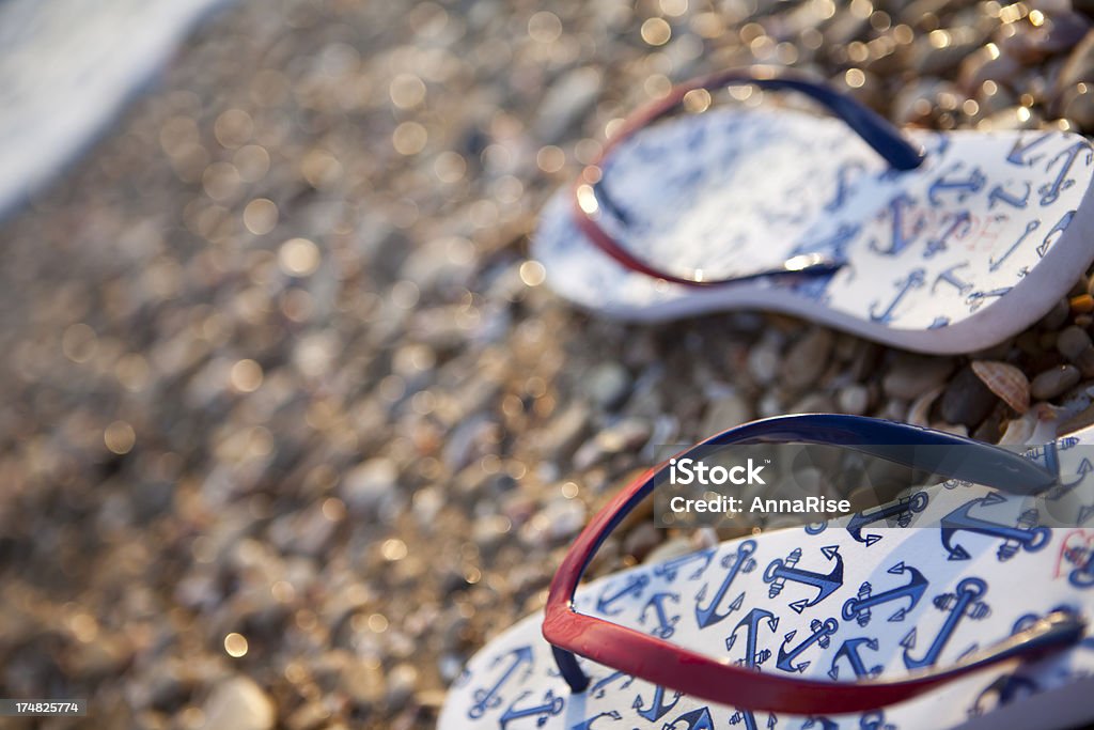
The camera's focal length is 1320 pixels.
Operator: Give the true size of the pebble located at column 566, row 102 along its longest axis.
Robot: 3.5 cm
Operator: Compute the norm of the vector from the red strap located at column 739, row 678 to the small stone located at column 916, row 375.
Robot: 11.1 cm
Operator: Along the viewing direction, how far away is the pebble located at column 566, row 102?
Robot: 51.9 cm
